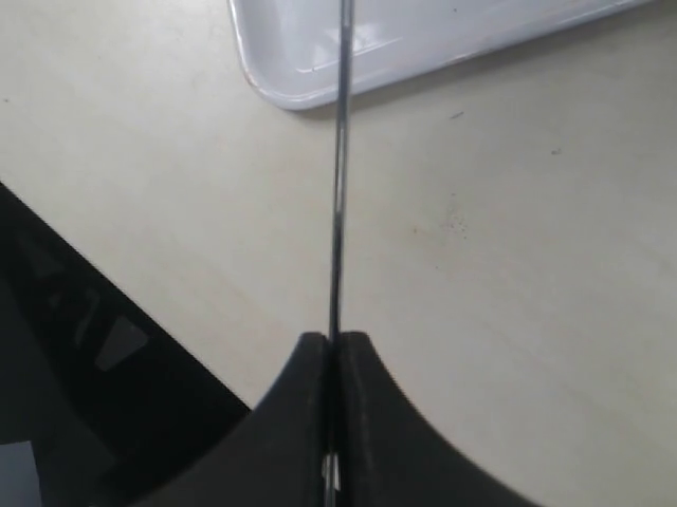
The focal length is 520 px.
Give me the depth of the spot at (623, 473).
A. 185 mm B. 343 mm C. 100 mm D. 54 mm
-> A.
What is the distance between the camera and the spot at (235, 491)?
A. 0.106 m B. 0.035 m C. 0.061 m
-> C.
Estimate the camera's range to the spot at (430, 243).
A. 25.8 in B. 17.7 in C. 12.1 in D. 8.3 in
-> D.
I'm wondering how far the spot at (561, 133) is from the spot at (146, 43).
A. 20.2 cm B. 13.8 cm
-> A.
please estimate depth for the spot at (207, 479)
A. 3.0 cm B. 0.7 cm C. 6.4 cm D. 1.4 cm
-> C.
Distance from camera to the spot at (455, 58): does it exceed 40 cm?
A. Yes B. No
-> B.
